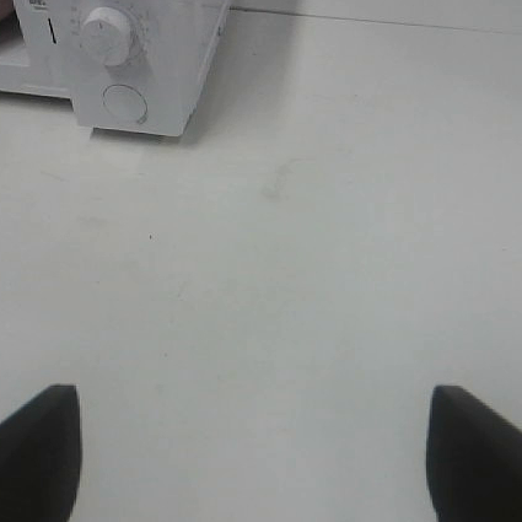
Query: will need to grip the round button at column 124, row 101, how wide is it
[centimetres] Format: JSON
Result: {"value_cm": 3.6}
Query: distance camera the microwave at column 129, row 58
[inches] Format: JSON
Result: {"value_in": 18.3}
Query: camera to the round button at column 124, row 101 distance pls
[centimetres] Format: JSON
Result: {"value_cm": 49.7}
